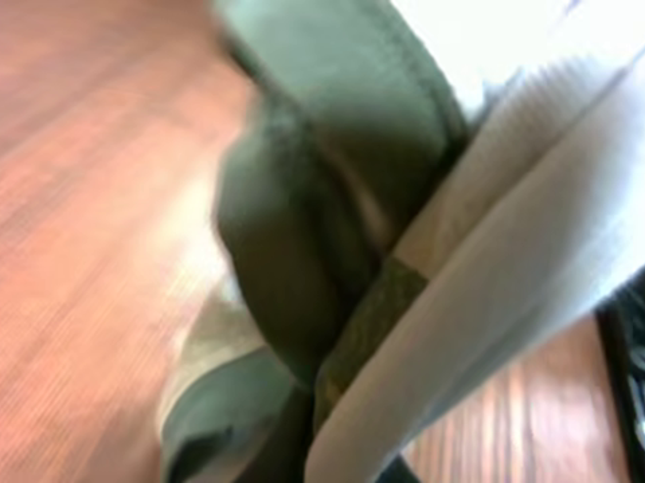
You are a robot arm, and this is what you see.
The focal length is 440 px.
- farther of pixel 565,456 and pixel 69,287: Pixel 565,456
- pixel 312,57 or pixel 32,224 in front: Pixel 312,57
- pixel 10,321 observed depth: 23.5 cm
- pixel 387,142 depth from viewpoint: 7.7 cm
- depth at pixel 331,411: 7.1 cm
